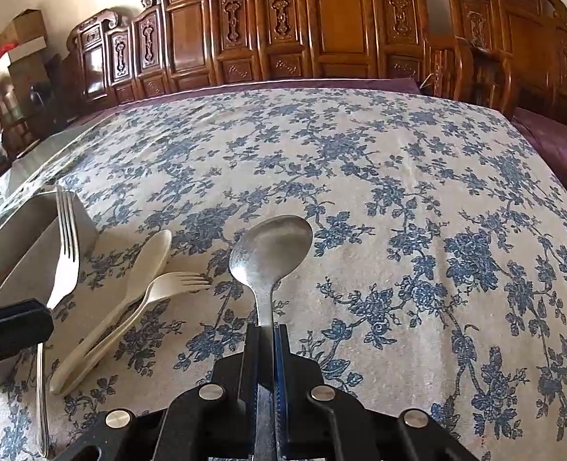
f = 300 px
**Question:** Compute the depth of the point at (498, 417) in camera coordinates. A rough figure will do.
**Answer:** 110 mm

**Question:** Relative to the camera, is the point at (45, 356) nearer than the point at (223, 55)? Answer yes or no.
**Answer:** yes

**Question:** How much extra depth does the point at (122, 71) have over the point at (247, 84)? A rough figure will do.
**Answer:** 185 mm

**Question:** the depth at the point at (456, 262)? A rough figure will do.
**Answer:** 198 mm

